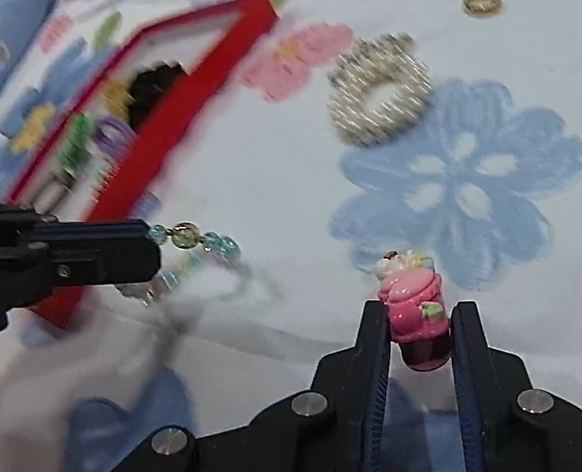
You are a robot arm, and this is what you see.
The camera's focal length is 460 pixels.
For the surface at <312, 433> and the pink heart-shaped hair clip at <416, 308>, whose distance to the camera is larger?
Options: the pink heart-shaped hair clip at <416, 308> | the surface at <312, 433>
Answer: the pink heart-shaped hair clip at <416, 308>
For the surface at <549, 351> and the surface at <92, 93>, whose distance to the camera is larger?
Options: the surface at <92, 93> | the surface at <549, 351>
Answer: the surface at <92, 93>
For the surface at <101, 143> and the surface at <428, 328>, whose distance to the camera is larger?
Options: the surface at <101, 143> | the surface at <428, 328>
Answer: the surface at <101, 143>
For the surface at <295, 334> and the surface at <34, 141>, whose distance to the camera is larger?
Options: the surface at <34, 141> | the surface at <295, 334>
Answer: the surface at <34, 141>
